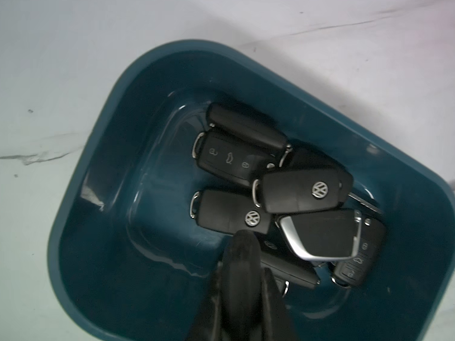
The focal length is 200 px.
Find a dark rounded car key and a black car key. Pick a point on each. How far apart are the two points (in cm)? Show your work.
Dark rounded car key: pixel (321, 235), depth: about 15.9 cm
Black car key: pixel (227, 212), depth: about 15.8 cm
Offset across the image: about 7.5 cm
Depth offset = 15.9 - 15.8 = 0.1 cm
Straight-line distance = sqrt(offset across the image^2 + depth offset^2) = sqrt(7.5^2 + 0.1^2) = 7.5 cm
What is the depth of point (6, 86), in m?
0.143
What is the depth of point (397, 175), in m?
0.149
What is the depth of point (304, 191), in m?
0.151
